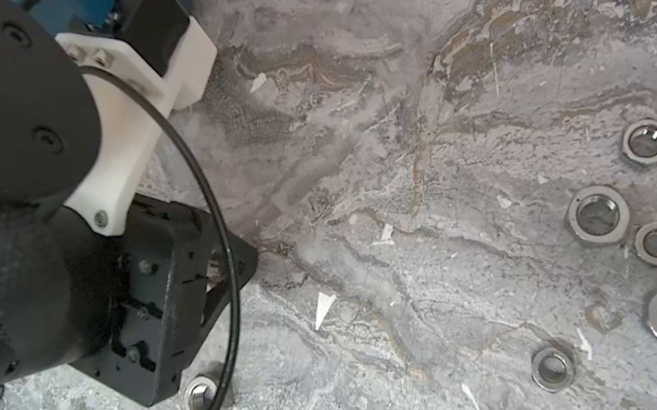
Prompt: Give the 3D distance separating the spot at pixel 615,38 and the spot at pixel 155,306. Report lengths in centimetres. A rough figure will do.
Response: about 23 centimetres

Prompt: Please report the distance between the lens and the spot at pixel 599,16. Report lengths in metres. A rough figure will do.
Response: about 0.25 metres

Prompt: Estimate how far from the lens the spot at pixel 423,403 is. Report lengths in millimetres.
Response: about 248 millimetres

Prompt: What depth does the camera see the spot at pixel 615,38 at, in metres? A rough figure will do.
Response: about 0.24 metres

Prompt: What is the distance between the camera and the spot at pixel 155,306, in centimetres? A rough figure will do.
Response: about 19 centimetres

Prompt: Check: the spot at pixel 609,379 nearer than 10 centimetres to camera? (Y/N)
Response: N

